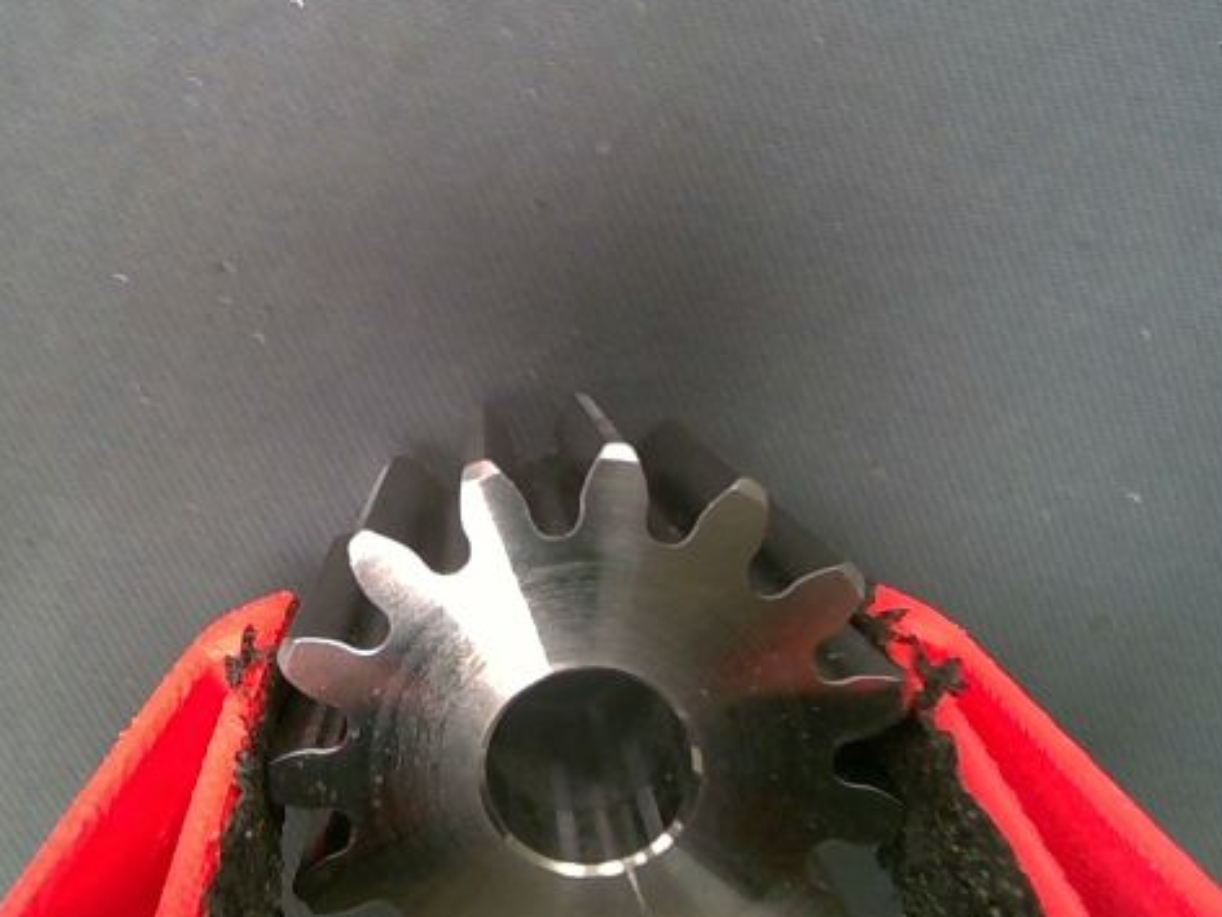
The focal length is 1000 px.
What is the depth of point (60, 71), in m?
0.107
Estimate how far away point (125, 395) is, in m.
0.115
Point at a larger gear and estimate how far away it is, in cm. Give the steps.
Location: (555, 848)
Opposite edges: (306, 698), (899, 698)
Apparent span = 899 - 306 = 593 px
Real span ~ 4.5 cm
Distance from the camera = focal length * real span / apparent span = 1000 * 4.5 / 593 = 7.6 cm
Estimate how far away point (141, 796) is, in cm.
7.0
